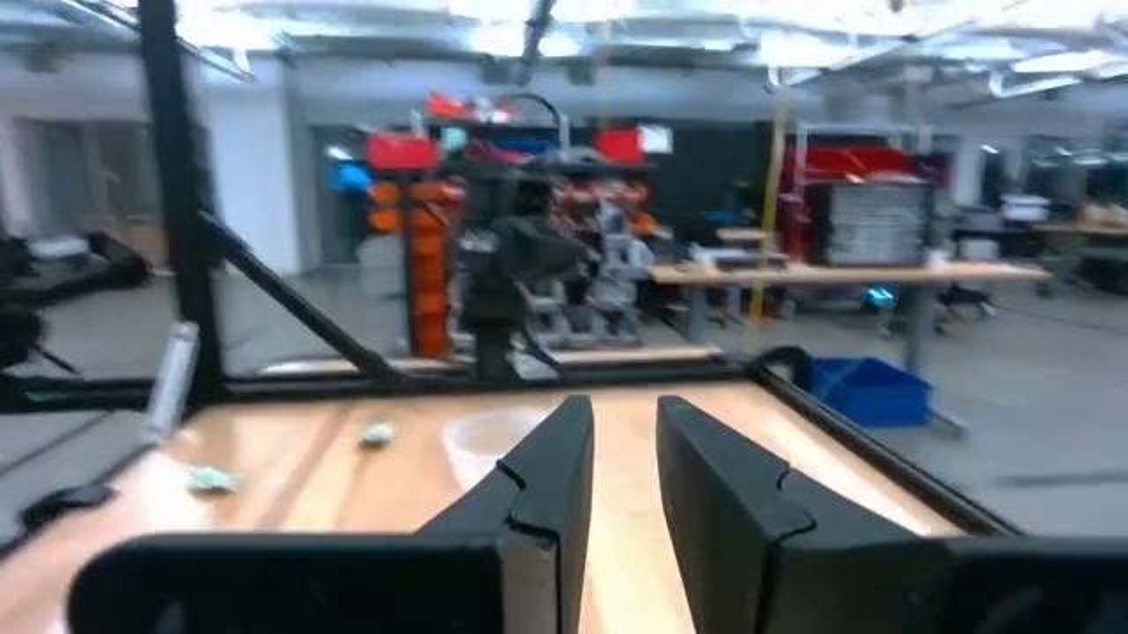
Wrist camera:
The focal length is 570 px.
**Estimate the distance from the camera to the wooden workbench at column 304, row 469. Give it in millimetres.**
Somewhere near 552mm.

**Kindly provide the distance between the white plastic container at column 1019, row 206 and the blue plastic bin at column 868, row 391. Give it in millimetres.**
About 3598mm apart.

